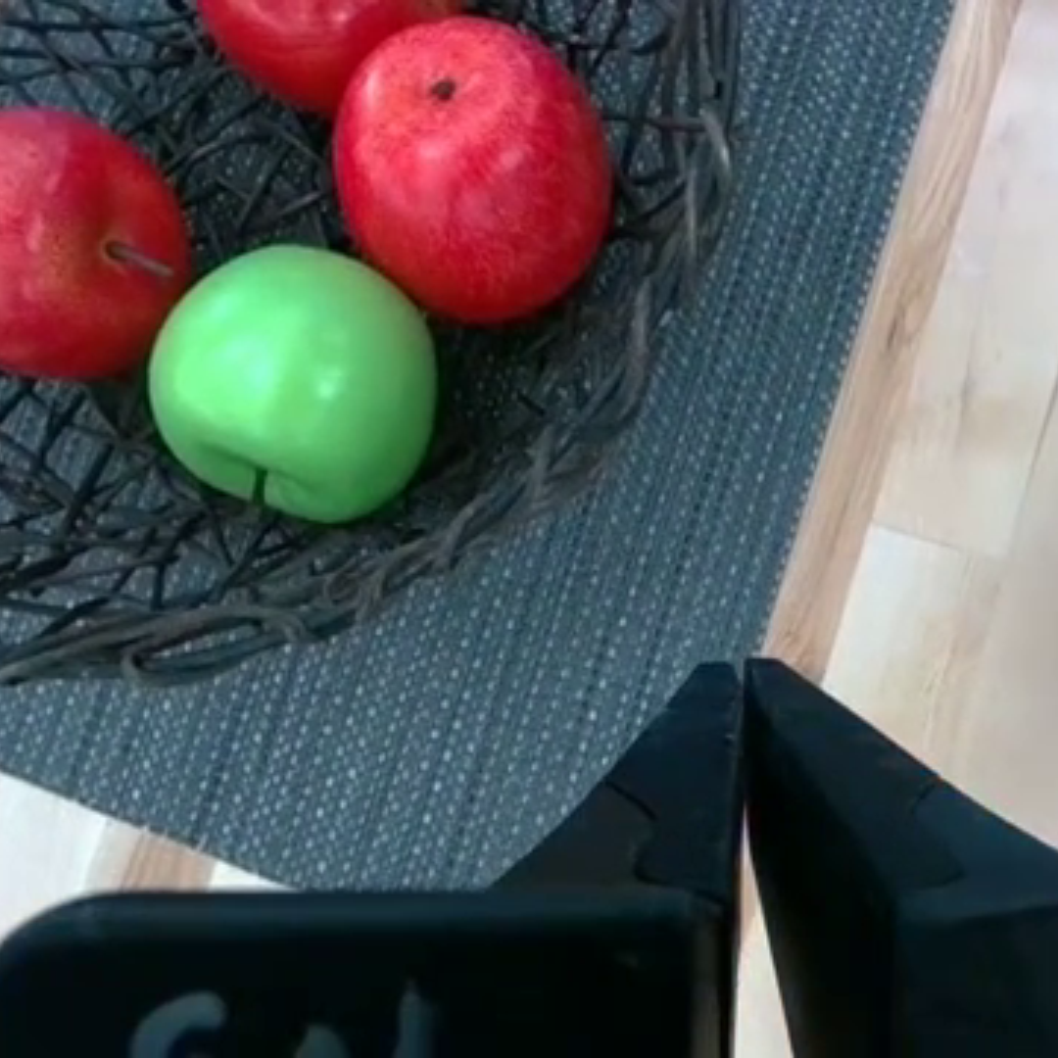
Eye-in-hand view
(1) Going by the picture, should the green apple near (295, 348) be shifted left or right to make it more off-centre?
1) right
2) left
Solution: 2
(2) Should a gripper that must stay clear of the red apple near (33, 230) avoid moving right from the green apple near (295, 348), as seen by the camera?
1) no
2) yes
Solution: 1
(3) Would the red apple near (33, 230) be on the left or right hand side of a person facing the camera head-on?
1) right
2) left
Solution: 1
